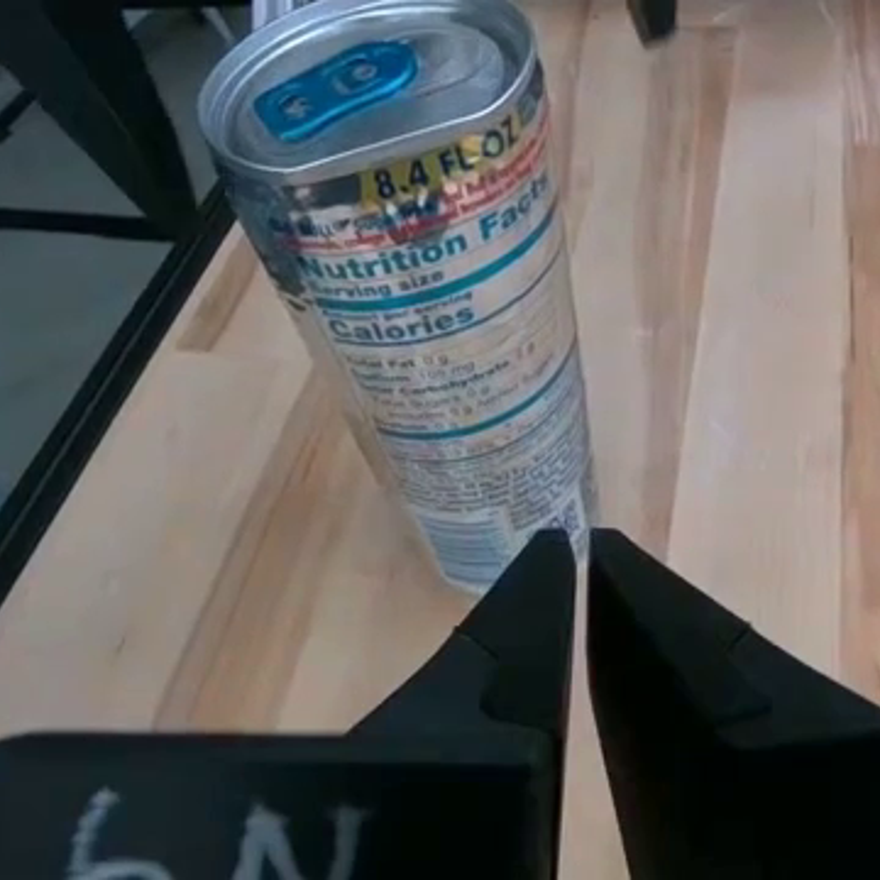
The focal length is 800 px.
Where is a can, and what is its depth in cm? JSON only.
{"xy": [375, 111], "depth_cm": 11.3}
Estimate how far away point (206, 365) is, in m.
0.28
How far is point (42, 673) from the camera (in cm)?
21.9
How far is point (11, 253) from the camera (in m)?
1.56
